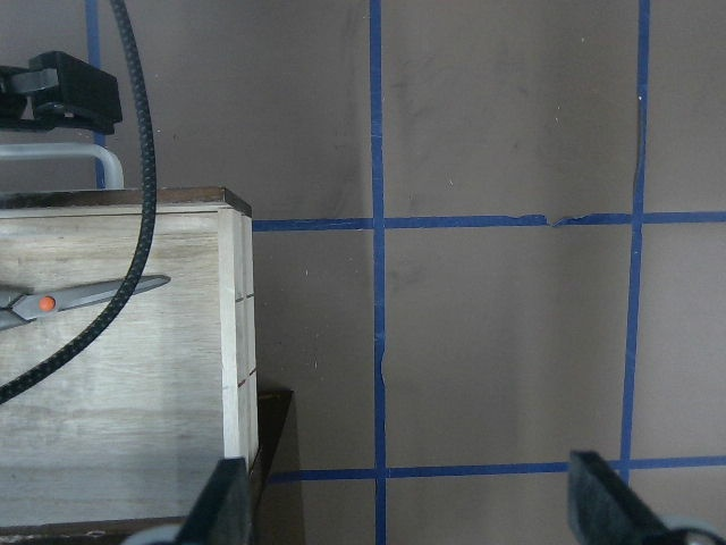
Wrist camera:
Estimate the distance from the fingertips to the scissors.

31.5 cm.

